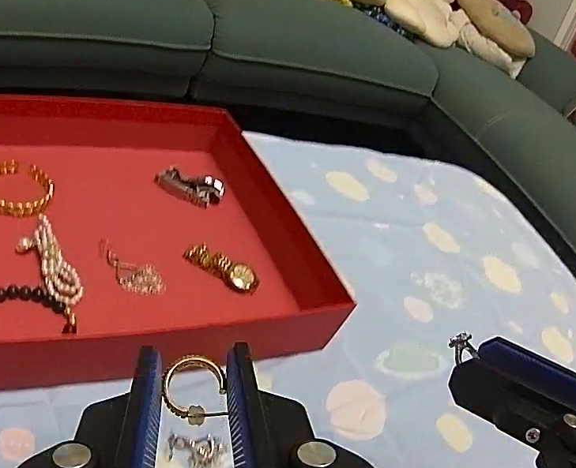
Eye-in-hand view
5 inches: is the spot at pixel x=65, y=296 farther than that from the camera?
yes
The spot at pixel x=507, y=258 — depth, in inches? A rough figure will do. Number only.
22
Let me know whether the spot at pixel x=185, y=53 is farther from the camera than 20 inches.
yes
